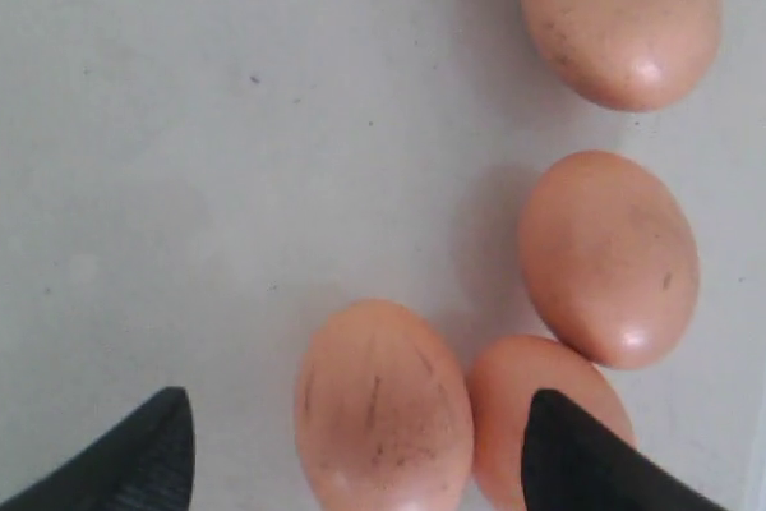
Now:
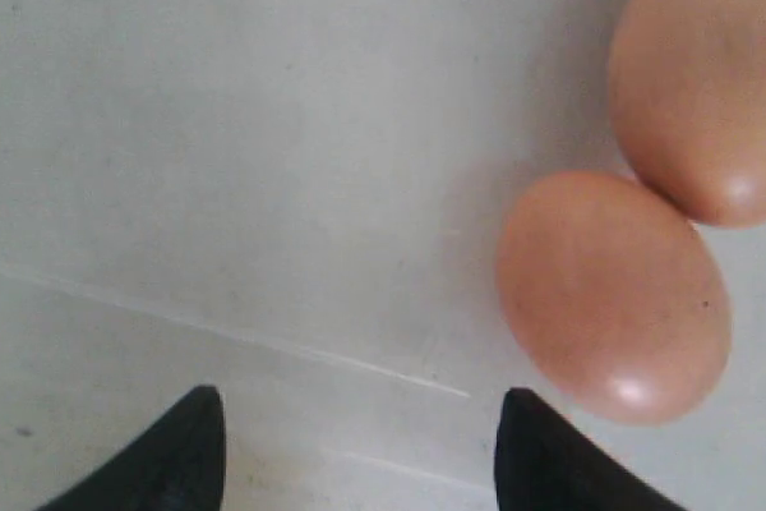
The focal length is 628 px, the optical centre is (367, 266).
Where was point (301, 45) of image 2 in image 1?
[281, 286]
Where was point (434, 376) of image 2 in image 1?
out of view
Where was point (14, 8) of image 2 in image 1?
[44, 312]
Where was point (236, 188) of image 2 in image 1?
[246, 409]
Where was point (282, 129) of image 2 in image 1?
[276, 354]
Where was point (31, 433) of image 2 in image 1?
out of view
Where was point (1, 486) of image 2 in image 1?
out of view
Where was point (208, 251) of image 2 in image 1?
[230, 466]
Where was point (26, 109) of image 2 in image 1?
[63, 389]
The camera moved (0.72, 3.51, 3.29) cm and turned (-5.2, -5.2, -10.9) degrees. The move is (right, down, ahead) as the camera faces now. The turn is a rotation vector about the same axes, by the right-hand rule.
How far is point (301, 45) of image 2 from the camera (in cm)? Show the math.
Match in image 1: (281, 286)
Lens distortion: small
Corrected for the turn = (281, 286) rotated by (5.2, 5.2, 10.9) degrees = (341, 218)
Disparity in y = 218 - 45 = 173 px
Pixels from centre = 218 - 266 = -48 px
Depth = (focal length * move down - pixels from centre * move ahead) / disparity = (628 * 3.51 - (-48) * 3.29) / 173 = (2204.28 - (-157.92)) / 173 = 2362.2 / 173 = 13.7 cm
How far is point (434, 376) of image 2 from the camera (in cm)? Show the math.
Match in image 1: out of view, so can't triangulate
Depth ~ 16.0 cm
